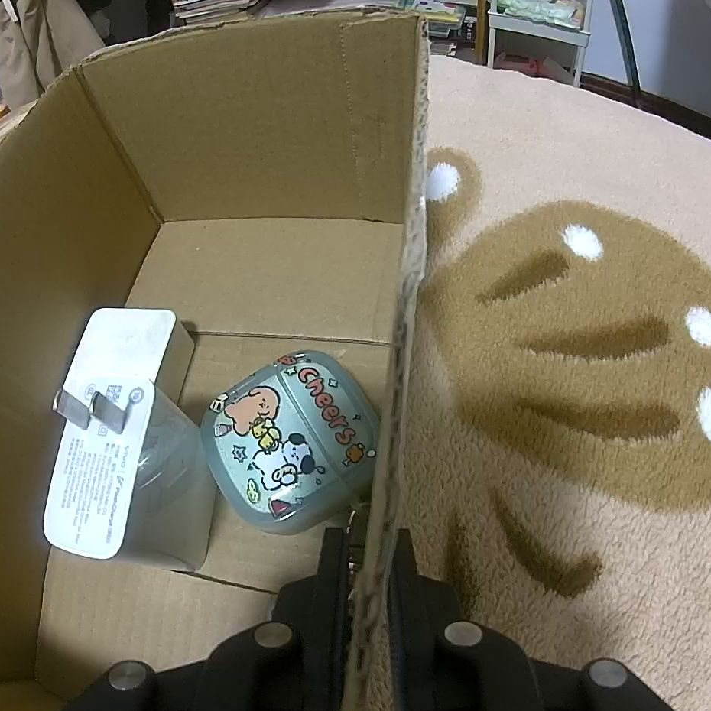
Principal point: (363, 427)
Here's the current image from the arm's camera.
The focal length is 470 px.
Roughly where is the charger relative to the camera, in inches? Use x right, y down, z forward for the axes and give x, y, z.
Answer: [-2.7, 0.2, 4.5]
